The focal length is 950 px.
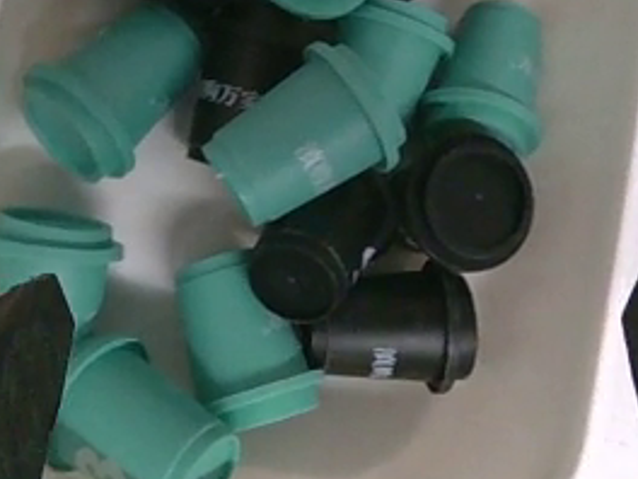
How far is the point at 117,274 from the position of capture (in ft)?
0.851

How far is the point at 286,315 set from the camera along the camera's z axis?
0.784ft

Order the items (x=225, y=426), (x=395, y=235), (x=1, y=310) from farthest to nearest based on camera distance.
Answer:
(x=395, y=235) → (x=225, y=426) → (x=1, y=310)

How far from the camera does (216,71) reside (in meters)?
0.244

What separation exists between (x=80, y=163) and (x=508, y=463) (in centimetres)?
13.4

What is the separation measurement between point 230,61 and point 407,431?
11.8 centimetres

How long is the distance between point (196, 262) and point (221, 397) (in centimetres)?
3.5

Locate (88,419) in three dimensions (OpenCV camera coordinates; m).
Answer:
(-0.054, 0.042, 0.223)

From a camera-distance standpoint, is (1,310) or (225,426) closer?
(1,310)

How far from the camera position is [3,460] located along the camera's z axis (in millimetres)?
120

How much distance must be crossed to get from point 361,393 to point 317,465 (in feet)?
0.078

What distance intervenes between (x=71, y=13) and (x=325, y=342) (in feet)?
0.376

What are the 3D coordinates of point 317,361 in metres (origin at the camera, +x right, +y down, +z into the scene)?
(-0.001, 0.031, 0.250)

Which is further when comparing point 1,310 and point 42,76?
point 42,76

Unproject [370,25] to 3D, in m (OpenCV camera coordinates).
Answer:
(0.014, -0.057, 0.250)

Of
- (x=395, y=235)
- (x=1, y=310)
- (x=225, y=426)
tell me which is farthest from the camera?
(x=395, y=235)

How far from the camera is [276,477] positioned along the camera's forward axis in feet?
0.874

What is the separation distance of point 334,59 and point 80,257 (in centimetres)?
7.7

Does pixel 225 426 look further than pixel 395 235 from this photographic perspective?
No

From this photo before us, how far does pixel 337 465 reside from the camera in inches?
10.71

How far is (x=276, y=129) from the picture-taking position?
0.221m

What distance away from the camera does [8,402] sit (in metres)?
0.120

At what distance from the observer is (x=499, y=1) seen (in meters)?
0.273
